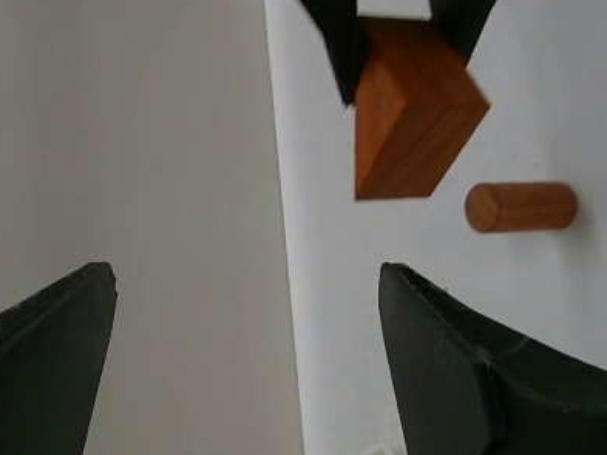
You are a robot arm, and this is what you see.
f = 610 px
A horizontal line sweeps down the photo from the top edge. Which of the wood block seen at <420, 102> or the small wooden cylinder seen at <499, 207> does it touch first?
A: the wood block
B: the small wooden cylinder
A: the wood block

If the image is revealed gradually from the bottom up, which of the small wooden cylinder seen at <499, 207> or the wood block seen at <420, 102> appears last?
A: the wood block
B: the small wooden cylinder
A: the wood block

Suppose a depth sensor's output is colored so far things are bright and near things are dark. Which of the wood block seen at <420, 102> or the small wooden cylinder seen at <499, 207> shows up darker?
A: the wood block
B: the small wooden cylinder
A: the wood block

